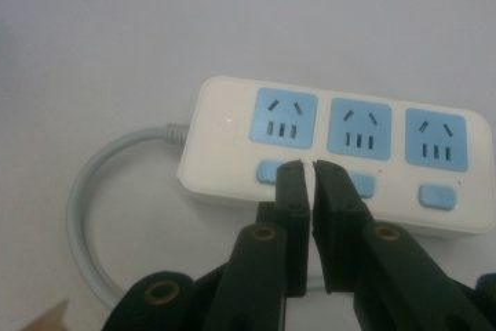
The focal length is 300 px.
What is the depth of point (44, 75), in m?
0.206
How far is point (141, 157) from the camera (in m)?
0.188
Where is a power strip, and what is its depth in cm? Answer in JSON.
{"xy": [335, 155], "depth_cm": 16.0}
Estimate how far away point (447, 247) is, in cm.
17.5
